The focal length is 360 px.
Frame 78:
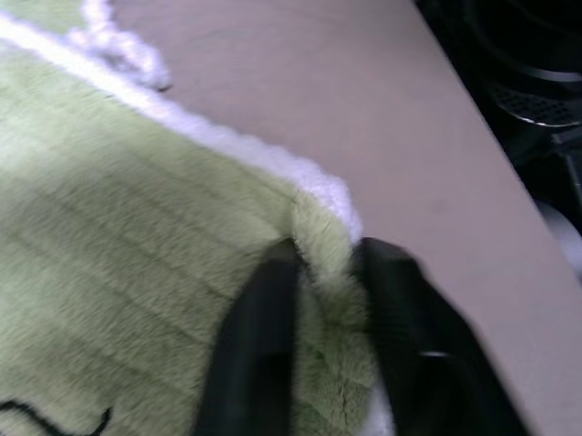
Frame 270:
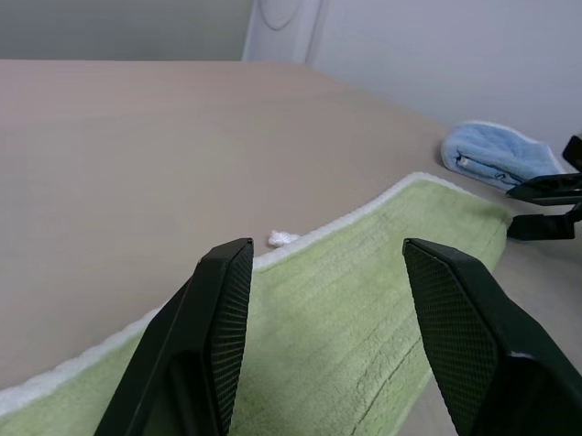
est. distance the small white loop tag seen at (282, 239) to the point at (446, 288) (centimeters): 18.3
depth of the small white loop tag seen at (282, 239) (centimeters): 25.6
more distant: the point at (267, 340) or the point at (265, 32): point at (265, 32)
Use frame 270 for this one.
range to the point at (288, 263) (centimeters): 23.3
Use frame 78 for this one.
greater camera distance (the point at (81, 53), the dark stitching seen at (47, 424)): point at (81, 53)
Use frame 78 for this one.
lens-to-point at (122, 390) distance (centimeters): 8.1
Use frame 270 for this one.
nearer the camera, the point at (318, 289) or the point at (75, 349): point at (75, 349)
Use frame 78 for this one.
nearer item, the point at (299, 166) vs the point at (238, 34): point at (299, 166)
